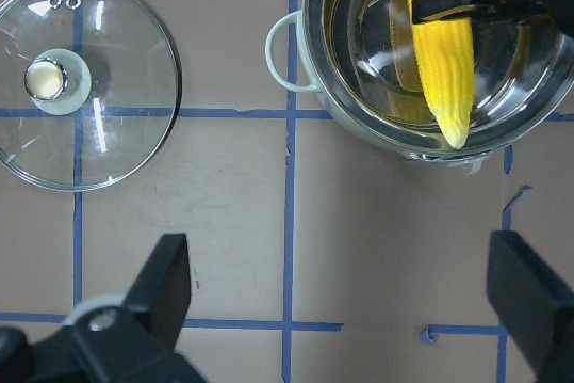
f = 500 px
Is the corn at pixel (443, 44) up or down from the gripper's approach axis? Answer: Up.
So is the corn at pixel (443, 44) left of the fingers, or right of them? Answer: Right.
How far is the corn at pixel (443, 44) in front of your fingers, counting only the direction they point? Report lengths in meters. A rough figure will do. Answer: Approx. 0.26 m.
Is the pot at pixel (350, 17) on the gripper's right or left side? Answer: Right.
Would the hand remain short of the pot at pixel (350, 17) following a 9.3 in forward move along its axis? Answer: Yes.
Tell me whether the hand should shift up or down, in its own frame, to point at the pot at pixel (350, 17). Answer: Up.
